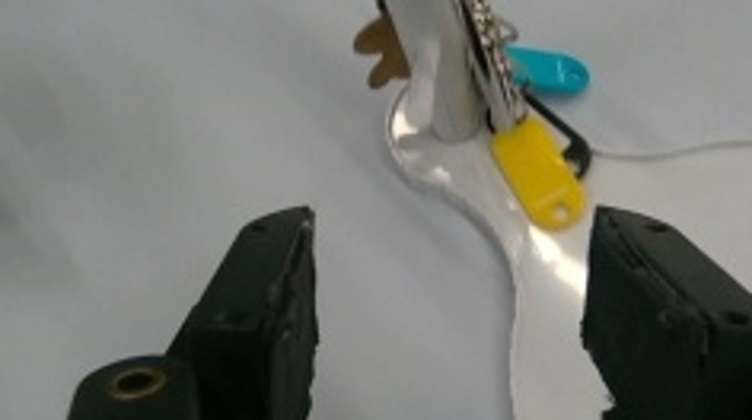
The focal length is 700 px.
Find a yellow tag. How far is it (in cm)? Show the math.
Position in the image: (540, 173)
Edges: (512, 128), (570, 223)
Span in the image = sqrt((570 - 512)^2 + (223 - 128)^2) = 111 px
Real span: about 4.2 cm
Distance = focal length * real span / span in the image = 700 * 4.2 / 111 = 26.5 cm
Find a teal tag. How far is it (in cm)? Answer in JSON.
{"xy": [549, 71], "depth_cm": 28.3}
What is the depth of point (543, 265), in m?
0.25
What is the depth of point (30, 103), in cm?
35.3
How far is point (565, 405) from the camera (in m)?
0.24
